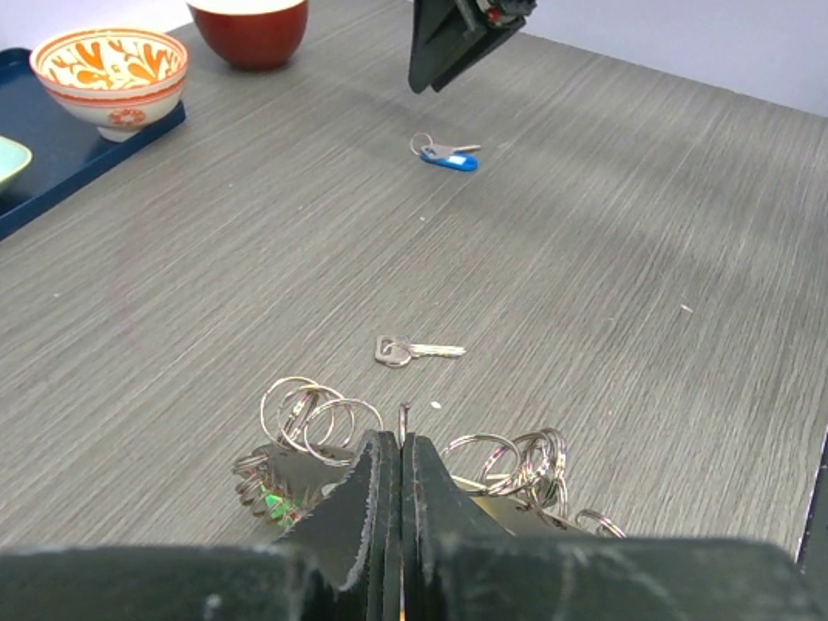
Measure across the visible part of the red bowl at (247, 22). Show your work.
Actual span ≈ 9.3 cm
Edges: (201, 35), (303, 35)
Span in pixels = 303 − 201 = 102 px
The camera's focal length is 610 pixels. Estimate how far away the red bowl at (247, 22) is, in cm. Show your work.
Depth = focal length × actual span / span in pixels = 610 × 9.3 / 102 = 55.6 cm
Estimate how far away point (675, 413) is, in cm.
33.4
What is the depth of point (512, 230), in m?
0.438
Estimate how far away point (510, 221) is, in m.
0.446
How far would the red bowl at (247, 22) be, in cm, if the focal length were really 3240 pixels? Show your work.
Depth = focal length × actual span / span in pixels = 3240 × 9.3 / 102 = 295.4 cm
